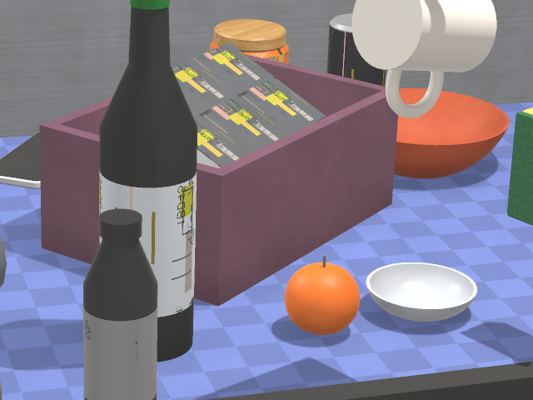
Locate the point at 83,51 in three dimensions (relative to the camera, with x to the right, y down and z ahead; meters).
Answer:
(-0.234, -0.190, 2.108)

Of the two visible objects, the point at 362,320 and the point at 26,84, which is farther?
the point at 26,84

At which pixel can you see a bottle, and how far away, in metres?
(155, 169), 1.253 metres

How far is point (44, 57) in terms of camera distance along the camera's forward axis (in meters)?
2.095

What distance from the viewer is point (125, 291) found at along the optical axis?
3.766ft

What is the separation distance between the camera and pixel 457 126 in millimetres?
1798

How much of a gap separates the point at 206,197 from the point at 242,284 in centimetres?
9.7

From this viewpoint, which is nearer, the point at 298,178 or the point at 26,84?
the point at 298,178

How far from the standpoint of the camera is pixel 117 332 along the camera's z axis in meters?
1.157

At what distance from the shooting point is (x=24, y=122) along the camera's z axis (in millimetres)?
2119

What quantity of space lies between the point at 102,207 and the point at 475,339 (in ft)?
1.094

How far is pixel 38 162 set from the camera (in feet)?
5.564

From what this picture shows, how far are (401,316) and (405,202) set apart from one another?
287mm

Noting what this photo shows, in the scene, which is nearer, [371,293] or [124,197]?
[124,197]

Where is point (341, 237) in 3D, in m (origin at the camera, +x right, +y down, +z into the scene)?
(0.071, 0.036, 1.563)

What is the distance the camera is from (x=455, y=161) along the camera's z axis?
1674 millimetres

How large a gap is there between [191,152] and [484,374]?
1.067 ft

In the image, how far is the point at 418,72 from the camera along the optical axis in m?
2.262
